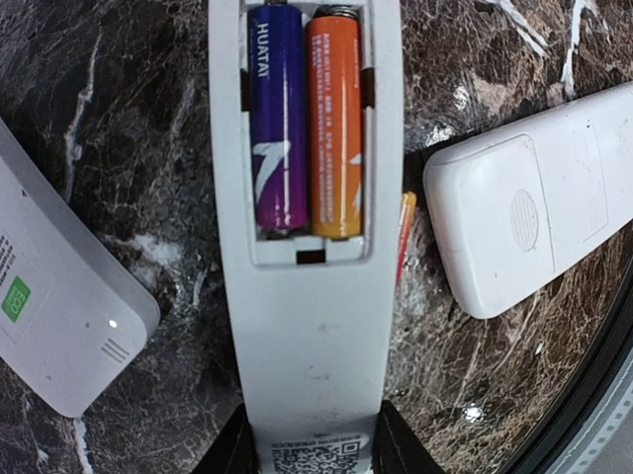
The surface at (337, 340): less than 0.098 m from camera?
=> yes
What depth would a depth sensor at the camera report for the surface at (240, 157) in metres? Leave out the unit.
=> 0.061
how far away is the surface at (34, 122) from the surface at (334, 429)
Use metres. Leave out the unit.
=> 0.127
